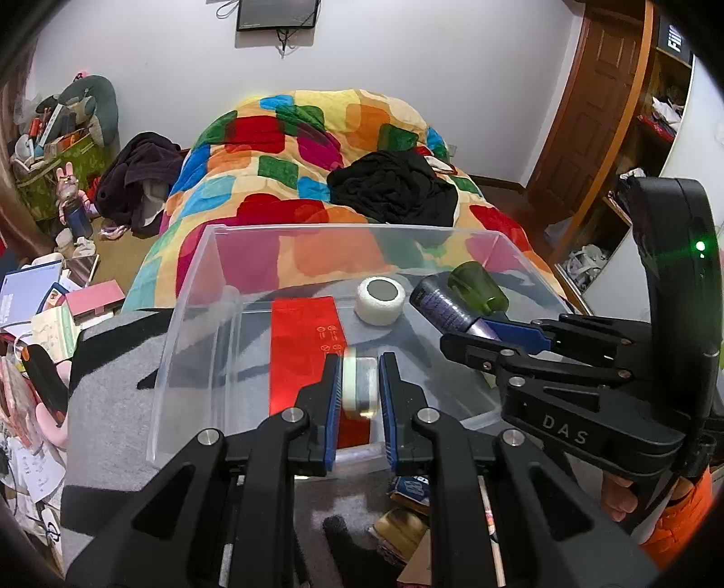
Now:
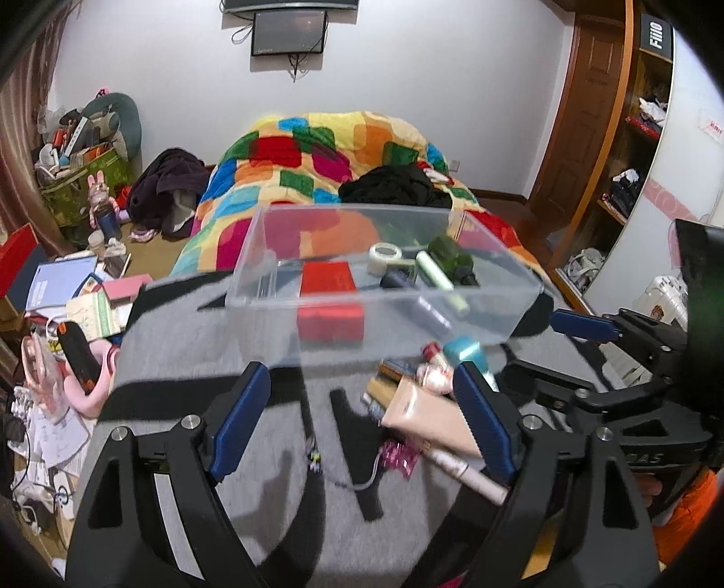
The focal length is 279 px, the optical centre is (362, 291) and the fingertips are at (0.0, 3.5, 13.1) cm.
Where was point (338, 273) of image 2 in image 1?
[321, 318]
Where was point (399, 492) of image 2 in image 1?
out of view
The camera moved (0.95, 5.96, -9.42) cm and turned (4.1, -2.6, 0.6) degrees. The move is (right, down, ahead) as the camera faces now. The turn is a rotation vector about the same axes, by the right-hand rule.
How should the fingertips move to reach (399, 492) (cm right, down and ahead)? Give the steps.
In image 1: out of view, so can't triangulate
Estimated depth ≈ 14.1 cm
Right of the camera ≈ 2.4 cm
Down from the camera ≈ 12.7 cm
Offset = (right, down, depth) - fingertips = (2.4, 12.7, 14.1) - (0.0, 3.5, 13.1) = (2.4, 9.2, 1.0) cm
Between the fingers? no
